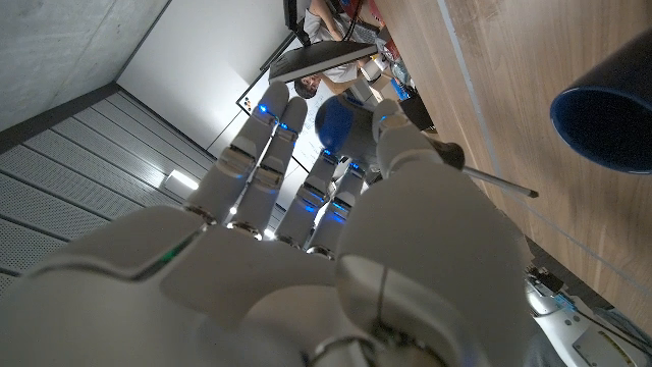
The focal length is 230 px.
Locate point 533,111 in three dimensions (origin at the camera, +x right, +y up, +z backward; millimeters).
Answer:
(357, 120, -381)

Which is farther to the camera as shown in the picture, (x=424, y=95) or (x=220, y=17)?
(x=220, y=17)

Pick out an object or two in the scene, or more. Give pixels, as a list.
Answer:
- shaft (497, 182)

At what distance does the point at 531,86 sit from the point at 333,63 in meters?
0.530

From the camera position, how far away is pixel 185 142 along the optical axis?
7.431 feet

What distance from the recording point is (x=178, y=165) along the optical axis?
199.6 cm

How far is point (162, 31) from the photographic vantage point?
1881mm

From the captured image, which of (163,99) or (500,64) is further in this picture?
(163,99)

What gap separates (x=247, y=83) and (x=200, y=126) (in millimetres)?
643

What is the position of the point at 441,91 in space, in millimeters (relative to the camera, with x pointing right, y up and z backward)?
(323, 243, -607)

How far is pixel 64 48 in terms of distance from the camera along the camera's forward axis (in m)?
1.099

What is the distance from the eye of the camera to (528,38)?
0.303m

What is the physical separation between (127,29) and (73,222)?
4.028 ft

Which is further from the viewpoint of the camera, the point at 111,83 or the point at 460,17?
the point at 111,83

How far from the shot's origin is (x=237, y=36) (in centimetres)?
202.8

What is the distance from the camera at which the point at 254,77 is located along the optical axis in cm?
222.1

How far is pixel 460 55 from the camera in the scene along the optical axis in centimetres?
44.1

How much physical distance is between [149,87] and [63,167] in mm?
1103
